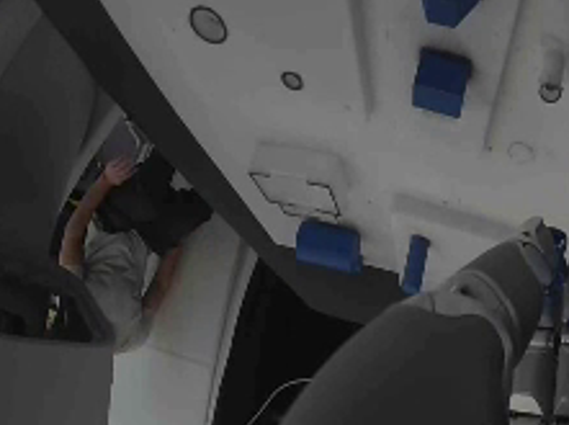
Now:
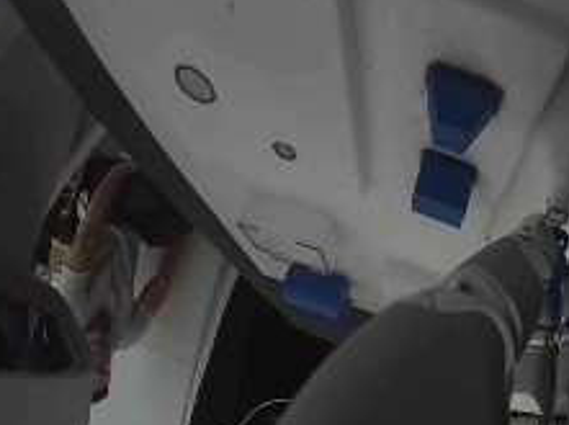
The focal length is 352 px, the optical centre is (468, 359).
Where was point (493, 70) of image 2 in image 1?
out of view
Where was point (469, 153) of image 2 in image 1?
[463, 41]
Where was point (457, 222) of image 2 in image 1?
[455, 113]
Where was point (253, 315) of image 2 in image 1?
[268, 300]
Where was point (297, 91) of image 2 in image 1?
[303, 11]
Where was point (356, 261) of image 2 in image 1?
[365, 206]
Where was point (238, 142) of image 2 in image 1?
[248, 80]
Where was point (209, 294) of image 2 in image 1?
[225, 291]
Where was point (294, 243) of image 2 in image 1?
[305, 184]
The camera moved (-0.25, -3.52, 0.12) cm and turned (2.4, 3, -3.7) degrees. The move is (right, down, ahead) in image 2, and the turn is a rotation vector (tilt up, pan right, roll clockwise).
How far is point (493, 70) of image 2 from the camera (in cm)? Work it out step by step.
In image 1: out of view, so can't triangulate
Depth ≈ 9.0 cm
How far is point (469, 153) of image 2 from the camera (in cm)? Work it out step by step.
In image 1: (463, 41)
Lens distortion: too large to triangulate
Depth ≈ 12.5 cm
